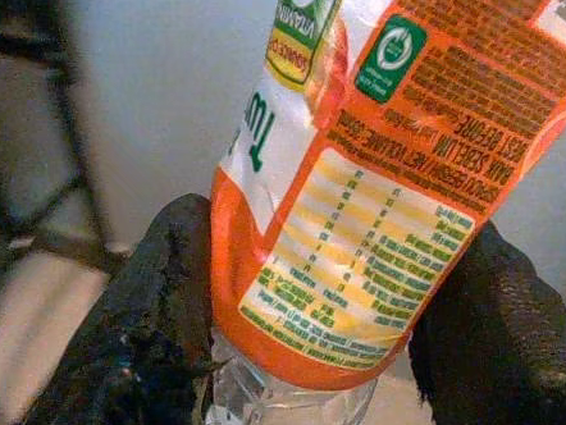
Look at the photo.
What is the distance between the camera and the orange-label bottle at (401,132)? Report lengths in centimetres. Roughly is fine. 6 cm
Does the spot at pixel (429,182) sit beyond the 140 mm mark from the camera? no
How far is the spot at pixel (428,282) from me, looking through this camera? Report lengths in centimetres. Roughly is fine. 7 cm
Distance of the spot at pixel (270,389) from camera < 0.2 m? yes
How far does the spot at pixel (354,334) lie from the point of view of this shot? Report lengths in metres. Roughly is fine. 0.07 m
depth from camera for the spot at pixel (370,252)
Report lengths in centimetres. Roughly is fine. 7 cm
